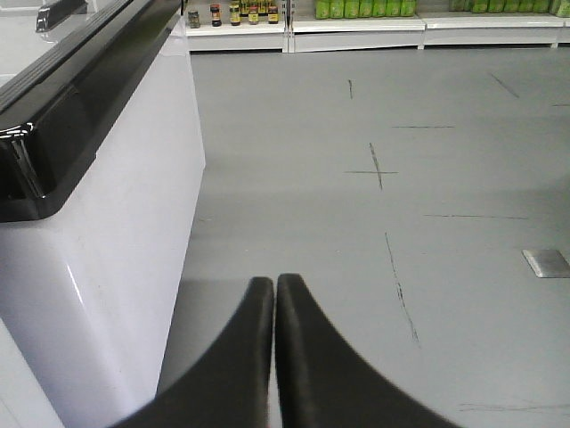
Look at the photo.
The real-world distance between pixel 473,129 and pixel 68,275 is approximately 2.06 m.
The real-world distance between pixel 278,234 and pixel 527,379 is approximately 0.80 m.
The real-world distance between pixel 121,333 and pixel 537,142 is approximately 2.02 m.
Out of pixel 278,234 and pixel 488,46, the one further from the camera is pixel 488,46.
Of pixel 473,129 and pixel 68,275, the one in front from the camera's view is pixel 68,275.
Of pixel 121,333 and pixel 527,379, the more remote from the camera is pixel 527,379.
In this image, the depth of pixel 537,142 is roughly 1.96 m.
